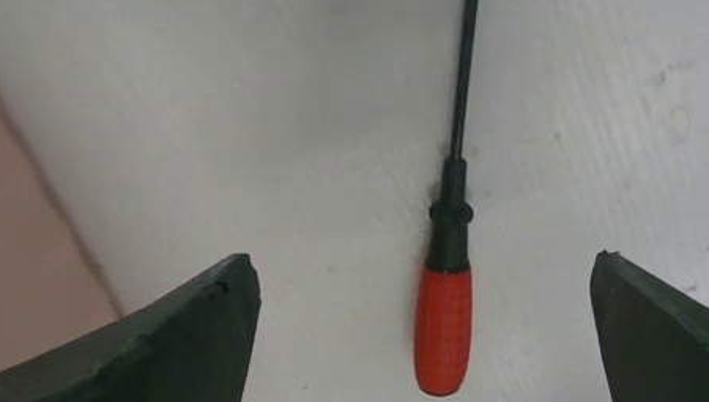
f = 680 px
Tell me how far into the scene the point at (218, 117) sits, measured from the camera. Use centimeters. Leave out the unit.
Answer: 25.0
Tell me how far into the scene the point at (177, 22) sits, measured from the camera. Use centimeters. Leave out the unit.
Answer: 23.6
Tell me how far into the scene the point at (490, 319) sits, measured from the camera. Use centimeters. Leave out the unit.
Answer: 28.1
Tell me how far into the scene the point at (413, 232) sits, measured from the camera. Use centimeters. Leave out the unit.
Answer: 26.5
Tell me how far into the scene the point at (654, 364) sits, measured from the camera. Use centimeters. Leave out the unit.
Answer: 10.2
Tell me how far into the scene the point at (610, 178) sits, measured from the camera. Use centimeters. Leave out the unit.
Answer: 24.7
